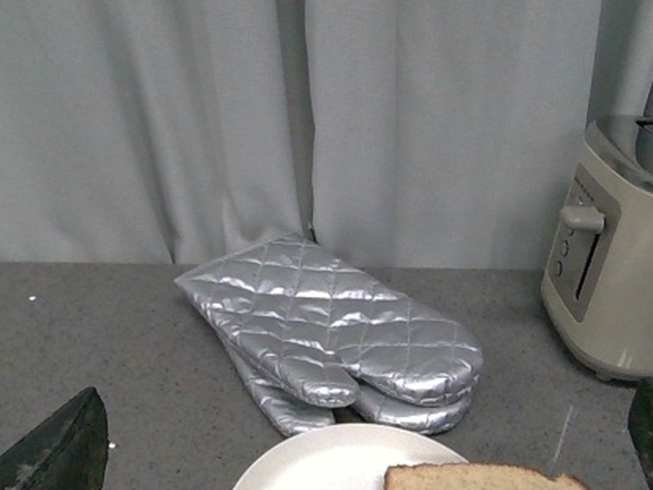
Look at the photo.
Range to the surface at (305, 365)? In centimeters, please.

The camera is 47.5cm from the surface at (305, 365).

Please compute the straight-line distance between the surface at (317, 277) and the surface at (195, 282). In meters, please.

It comes to 0.114m.

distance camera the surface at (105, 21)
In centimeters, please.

Roughly 55.9cm from the viewpoint.

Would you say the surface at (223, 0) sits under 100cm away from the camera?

Yes.

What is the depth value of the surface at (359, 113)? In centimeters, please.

About 58.7cm from the camera.

